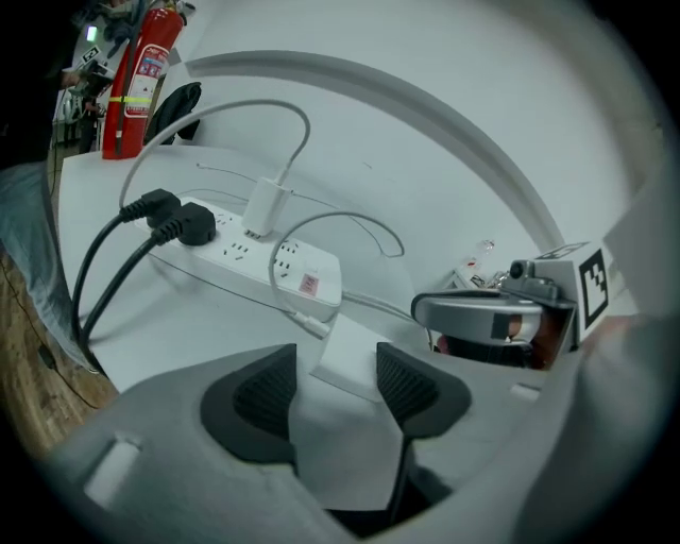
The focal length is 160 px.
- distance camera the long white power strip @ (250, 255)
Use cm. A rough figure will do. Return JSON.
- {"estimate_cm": 14}
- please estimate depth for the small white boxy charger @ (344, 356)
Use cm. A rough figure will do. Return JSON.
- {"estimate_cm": 11}
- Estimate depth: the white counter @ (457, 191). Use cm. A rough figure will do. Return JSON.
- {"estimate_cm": 76}
